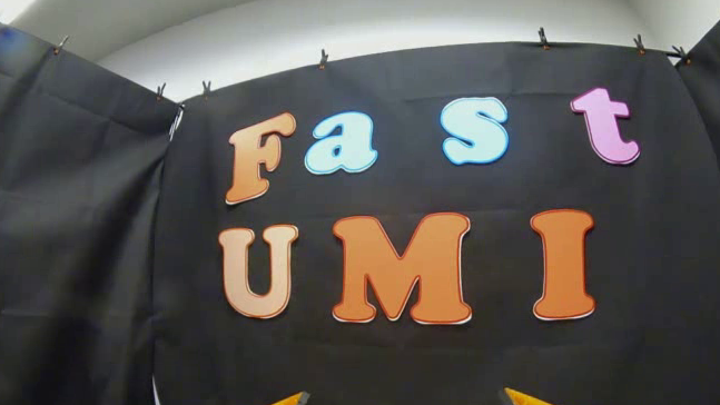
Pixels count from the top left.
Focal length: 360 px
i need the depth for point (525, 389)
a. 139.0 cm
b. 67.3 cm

b

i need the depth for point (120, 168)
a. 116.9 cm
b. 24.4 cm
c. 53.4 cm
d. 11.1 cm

a

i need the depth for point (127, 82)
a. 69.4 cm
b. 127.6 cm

b

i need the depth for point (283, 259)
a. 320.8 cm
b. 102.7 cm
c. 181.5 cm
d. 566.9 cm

b

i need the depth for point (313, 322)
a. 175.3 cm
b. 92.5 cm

b

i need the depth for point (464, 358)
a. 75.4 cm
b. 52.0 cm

a

